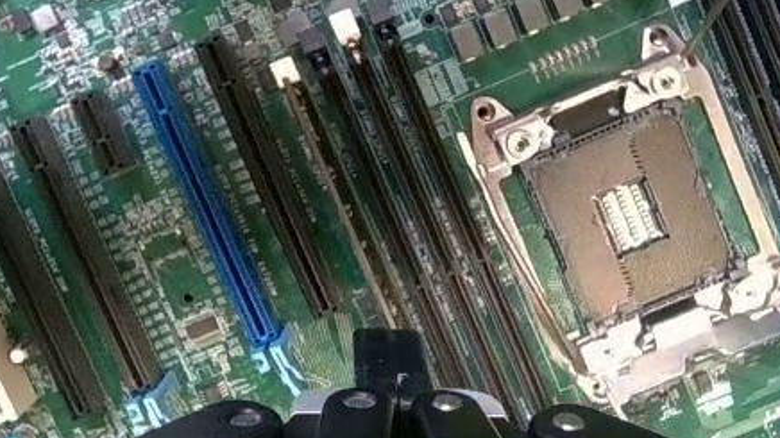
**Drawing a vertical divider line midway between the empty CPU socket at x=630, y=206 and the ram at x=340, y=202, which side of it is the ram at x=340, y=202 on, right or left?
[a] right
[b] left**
[b]

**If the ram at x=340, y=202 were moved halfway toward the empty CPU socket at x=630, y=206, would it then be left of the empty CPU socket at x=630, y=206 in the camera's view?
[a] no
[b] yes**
[b]

